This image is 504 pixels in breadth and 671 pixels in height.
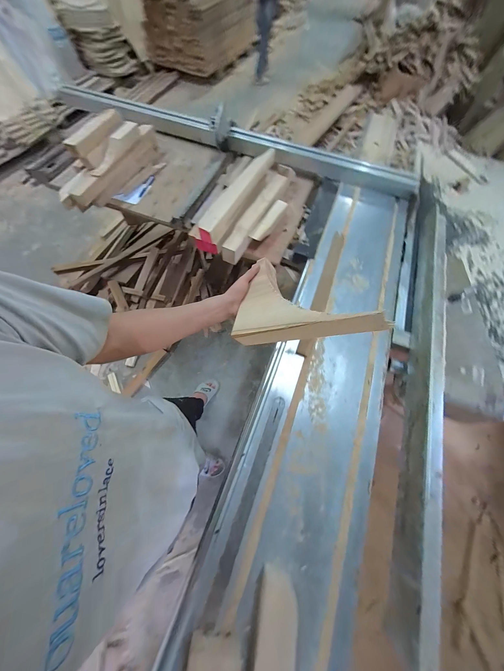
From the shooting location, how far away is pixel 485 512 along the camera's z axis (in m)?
1.196

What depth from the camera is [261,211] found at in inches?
32.96

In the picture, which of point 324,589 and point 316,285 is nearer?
point 324,589

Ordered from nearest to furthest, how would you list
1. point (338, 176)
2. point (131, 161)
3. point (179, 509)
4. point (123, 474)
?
point (123, 474), point (179, 509), point (131, 161), point (338, 176)

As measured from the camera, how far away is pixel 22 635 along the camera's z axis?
139 mm

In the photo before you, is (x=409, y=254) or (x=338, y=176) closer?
(x=409, y=254)

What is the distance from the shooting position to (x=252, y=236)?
801 mm

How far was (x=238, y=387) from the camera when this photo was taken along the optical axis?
1442 mm

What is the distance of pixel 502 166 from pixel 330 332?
64.78 inches

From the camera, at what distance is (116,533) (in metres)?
0.220

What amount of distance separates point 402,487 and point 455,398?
25.7cm

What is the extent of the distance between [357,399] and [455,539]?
1.261 meters

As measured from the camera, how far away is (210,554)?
450 mm

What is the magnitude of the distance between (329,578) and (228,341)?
122.2cm

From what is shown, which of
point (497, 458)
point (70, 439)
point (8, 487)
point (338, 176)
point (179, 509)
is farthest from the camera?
point (497, 458)

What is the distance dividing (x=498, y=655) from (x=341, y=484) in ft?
4.912

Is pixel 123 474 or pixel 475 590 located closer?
pixel 123 474

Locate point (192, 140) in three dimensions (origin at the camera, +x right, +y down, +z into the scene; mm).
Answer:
(-295, -973, 1092)

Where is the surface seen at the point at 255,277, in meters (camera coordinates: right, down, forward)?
(0.008, -0.133, 0.498)

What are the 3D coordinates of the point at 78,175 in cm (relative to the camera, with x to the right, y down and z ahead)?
(-67.0, -61.8, 84.8)

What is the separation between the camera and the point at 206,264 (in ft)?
5.840

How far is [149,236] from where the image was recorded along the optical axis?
1.665 meters

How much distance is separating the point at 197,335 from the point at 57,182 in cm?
101.0
